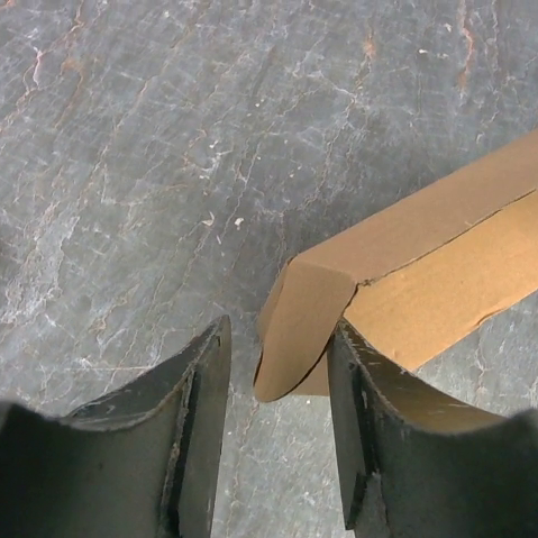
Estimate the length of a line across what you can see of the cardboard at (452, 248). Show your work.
Actual size ≈ 6.0 cm
Edge pixels: (421, 190), (489, 317)
Apparent size = √((489 - 421)² + (317 - 190)²) = 144 px
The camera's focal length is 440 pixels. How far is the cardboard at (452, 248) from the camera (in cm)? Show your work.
Distance from the camera = focal length × actual size / apparent size = 440 × 6.0 / 144 = 18.3 cm
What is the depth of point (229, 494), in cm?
31.1
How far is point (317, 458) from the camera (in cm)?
32.4
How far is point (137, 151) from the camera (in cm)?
37.8
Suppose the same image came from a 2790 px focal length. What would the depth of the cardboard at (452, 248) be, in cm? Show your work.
Distance from the camera = focal length × actual size / apparent size = 2790 × 6.0 / 144 = 116.2 cm
